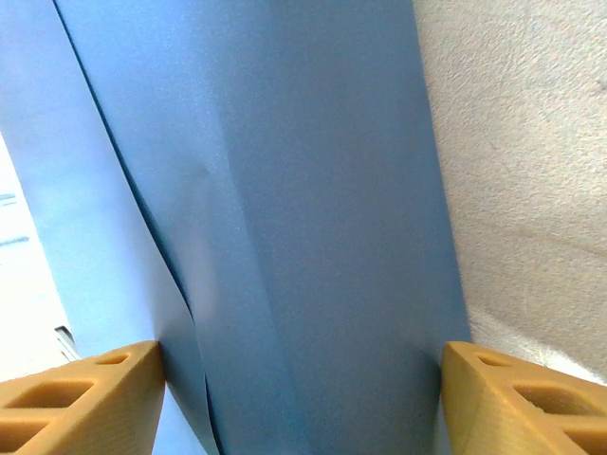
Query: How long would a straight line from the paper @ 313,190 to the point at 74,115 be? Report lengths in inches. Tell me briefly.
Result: The 3D distance between the paper @ 313,190 and the point at 74,115 comes to 2.8in.
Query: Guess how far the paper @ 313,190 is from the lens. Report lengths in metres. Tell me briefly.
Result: The paper @ 313,190 has a depth from the camera of 0.076m.
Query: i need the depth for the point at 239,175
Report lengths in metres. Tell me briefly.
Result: In this image, the depth of the point at 239,175 is roughly 0.068m.
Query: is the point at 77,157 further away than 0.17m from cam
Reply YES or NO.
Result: NO
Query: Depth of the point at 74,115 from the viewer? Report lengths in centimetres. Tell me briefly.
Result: From where the picture was taken, the point at 74,115 is about 9.8cm away.
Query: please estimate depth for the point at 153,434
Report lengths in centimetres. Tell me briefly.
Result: The range from the camera to the point at 153,434 is 8.7cm.
